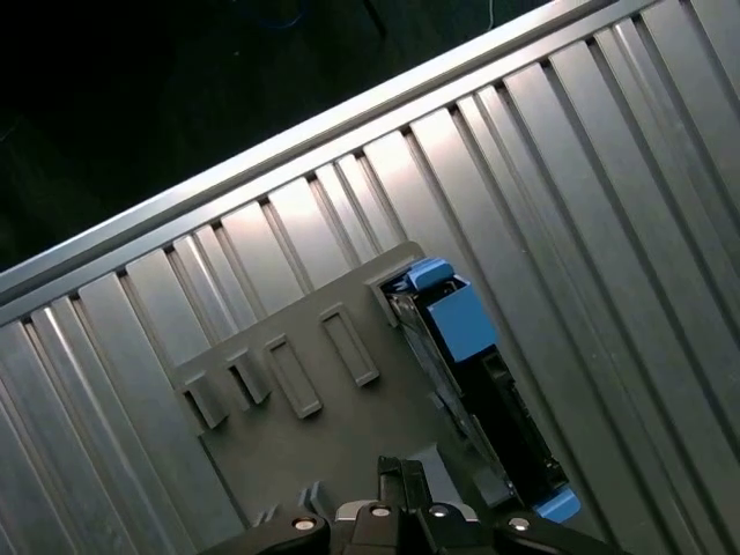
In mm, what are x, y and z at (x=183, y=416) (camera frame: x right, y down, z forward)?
(-140, 100, 339)

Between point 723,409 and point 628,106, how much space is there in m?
0.24

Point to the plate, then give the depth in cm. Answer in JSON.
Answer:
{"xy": [324, 415], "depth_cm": 33.5}

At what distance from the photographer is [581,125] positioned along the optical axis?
1.143 ft

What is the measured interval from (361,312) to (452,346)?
0.16m

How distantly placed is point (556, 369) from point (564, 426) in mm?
44

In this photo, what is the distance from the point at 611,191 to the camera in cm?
34.8

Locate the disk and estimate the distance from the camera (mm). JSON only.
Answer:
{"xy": [498, 399], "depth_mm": 189}

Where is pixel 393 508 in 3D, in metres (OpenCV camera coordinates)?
(0.006, 0.056, 0.113)

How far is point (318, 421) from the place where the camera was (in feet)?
1.10

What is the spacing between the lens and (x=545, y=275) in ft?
1.14

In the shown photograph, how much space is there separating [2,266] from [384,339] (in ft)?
4.21

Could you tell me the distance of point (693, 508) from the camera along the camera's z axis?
1.141ft

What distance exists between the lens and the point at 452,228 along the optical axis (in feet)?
1.14

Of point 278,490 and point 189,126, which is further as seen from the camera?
point 189,126

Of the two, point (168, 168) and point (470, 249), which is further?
point (168, 168)

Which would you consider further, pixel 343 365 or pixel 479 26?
pixel 479 26

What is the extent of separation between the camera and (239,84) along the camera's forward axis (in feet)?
3.90

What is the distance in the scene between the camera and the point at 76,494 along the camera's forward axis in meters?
0.34
